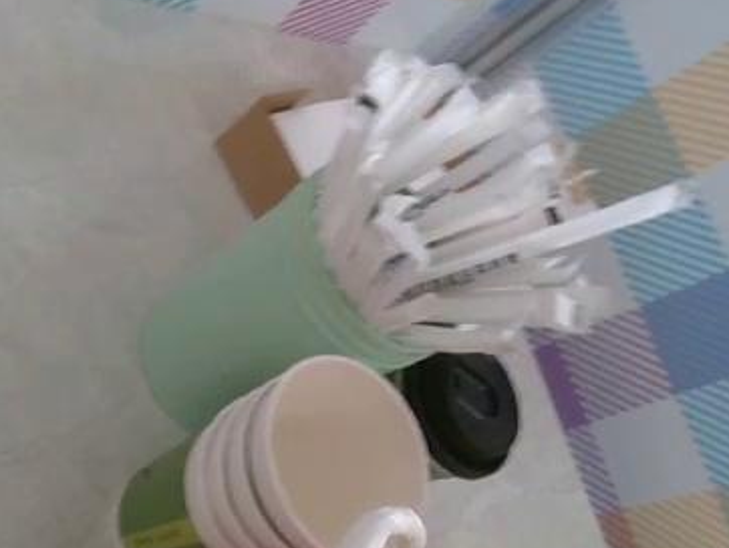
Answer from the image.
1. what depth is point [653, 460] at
30.1 inches
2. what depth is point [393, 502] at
13.0 inches
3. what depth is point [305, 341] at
14.7 inches
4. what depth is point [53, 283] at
17.0 inches
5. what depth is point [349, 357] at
14.6 inches
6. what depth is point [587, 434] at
31.7 inches
